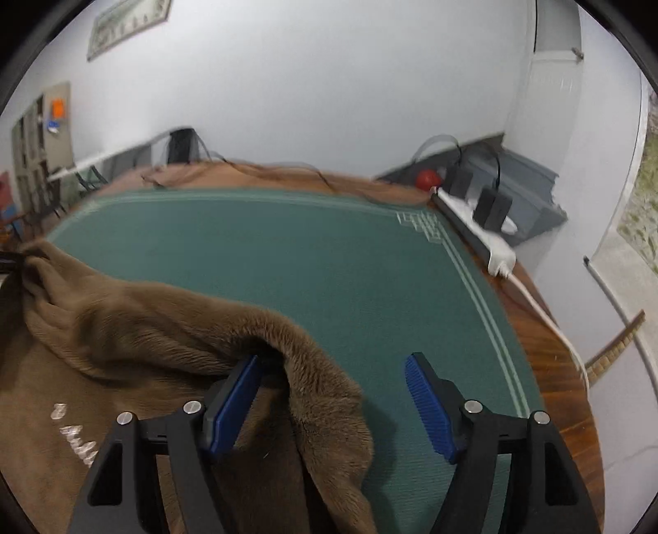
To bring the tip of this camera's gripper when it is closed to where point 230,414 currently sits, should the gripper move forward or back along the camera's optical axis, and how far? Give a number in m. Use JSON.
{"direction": "back", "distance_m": 0.052}

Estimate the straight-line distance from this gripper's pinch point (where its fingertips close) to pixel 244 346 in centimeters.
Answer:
4.8

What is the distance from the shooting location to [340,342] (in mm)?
194

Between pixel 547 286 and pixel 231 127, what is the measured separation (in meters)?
2.292

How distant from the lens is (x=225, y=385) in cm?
8.8

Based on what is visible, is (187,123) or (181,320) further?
(187,123)

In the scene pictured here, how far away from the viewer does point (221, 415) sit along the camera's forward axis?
0.070m

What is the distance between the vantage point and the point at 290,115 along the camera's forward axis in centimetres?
146.6

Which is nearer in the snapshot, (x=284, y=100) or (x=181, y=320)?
(x=181, y=320)

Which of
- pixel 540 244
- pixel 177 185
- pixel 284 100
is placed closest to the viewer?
pixel 177 185

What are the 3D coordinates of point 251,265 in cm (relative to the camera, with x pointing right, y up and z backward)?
(-8.4, 2.1, -24.9)

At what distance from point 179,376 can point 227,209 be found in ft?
0.910

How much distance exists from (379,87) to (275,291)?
1765 millimetres

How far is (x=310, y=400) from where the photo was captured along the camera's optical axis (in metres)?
0.111

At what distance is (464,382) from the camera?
17.6 centimetres

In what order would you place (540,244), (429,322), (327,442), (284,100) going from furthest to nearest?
(284,100) → (540,244) → (429,322) → (327,442)

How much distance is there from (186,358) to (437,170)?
2.002 metres

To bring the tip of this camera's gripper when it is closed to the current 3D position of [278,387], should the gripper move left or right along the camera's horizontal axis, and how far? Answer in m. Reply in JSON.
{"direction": "left", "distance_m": 0.033}

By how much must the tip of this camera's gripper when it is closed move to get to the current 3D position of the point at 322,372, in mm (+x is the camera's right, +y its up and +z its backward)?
(-6, -5, 13)

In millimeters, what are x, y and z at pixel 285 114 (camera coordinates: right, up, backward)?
(-338, 1208, -1461)

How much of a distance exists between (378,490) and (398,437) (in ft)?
0.129

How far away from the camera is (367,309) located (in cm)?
22.6

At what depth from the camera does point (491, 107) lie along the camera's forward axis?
1264 millimetres

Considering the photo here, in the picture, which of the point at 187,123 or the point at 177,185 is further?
the point at 187,123

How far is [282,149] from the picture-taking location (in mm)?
1636

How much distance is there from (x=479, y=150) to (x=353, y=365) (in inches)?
81.41

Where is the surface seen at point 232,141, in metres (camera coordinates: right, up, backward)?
(-0.767, 1.101, -1.590)
